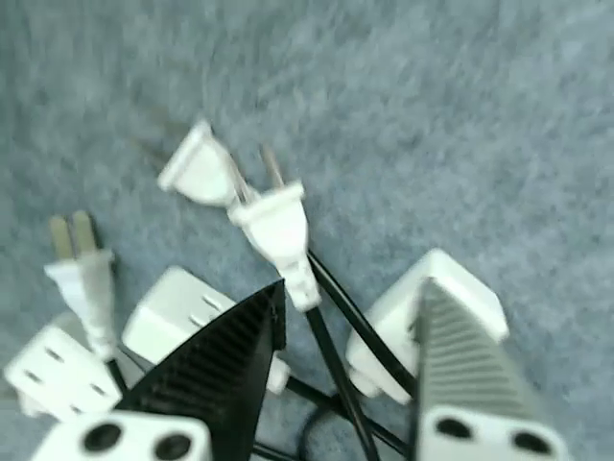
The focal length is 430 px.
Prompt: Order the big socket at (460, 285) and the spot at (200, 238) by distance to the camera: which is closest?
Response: the big socket at (460, 285)

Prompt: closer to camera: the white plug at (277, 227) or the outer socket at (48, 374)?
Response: the white plug

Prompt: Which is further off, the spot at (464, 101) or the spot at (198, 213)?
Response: the spot at (198, 213)

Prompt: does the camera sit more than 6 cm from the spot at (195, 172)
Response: yes

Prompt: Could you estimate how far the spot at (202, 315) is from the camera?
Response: 14.9 cm

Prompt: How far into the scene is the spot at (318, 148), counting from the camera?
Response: 13.8 cm

